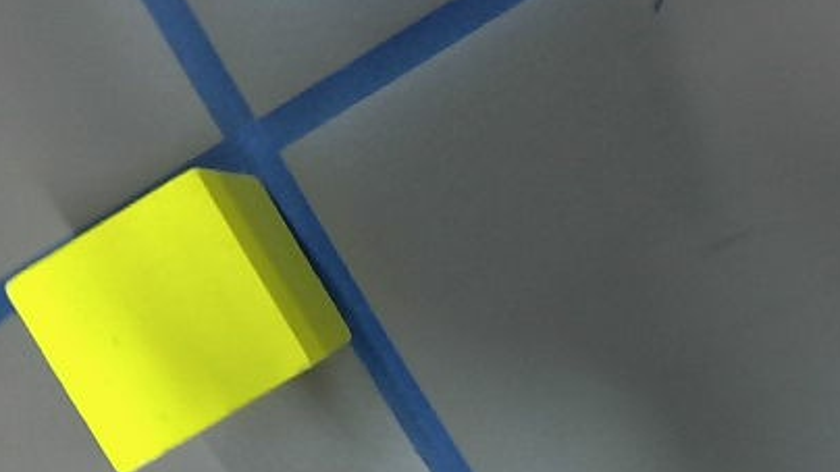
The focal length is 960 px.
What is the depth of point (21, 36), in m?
0.252
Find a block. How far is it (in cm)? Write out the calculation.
Location: (188, 304)
Edges: (61, 381), (294, 241)
Size in pixels = √((294 - 61)² + (381 - 241)²) = 272 px
Physical size ≈ 6.4 cm
Distance from the camera = focal length · physical size / size in pixels = 960 · 6.4 / 272 = 22.6 cm
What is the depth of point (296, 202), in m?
0.255
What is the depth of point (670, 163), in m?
0.251
